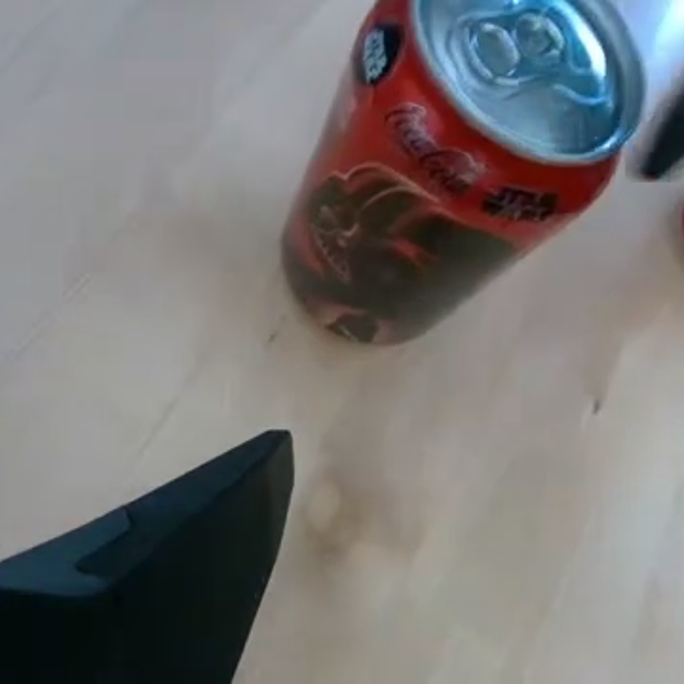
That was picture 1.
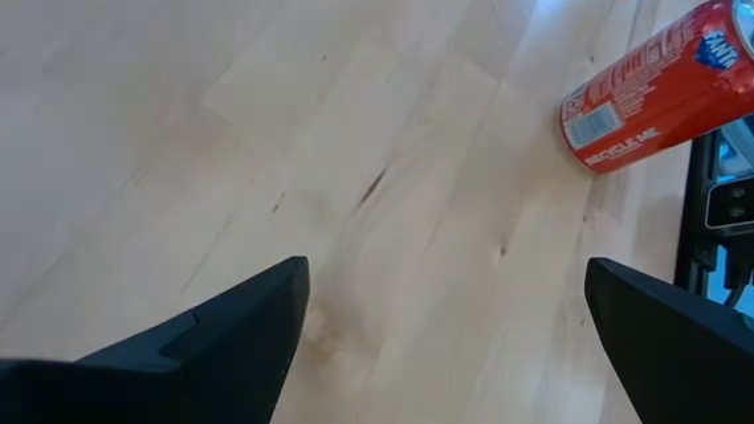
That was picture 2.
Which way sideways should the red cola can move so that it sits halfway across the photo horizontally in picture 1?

Left.

